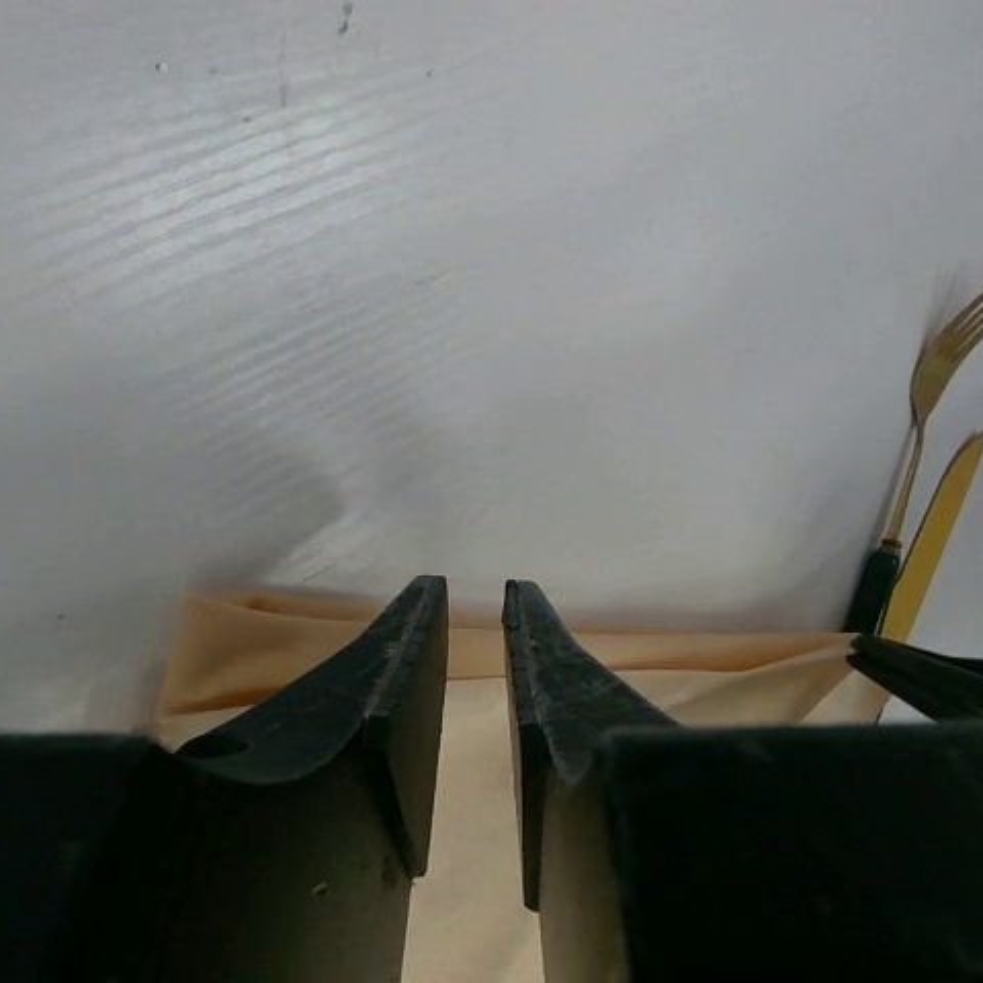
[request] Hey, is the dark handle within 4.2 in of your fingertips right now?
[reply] no
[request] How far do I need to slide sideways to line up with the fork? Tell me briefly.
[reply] 7.1 in right, roughly.
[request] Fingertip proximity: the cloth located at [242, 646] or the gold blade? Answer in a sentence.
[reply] The closer one is the cloth.
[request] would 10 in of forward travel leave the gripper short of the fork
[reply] no
